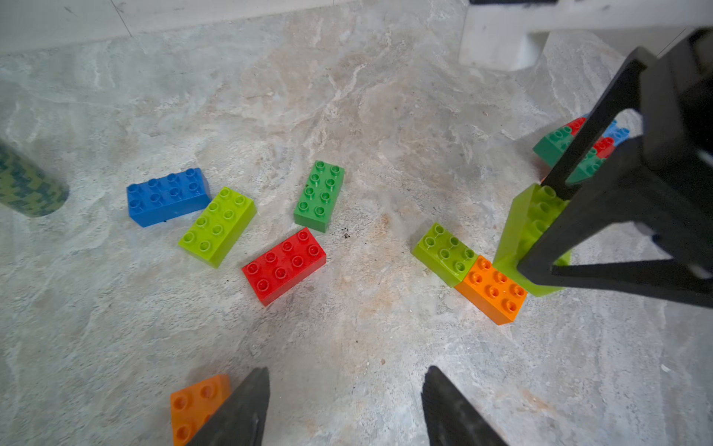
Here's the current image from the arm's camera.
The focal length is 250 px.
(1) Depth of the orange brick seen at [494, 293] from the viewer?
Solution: approx. 8 inches
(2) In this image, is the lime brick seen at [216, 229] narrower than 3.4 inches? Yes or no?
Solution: yes
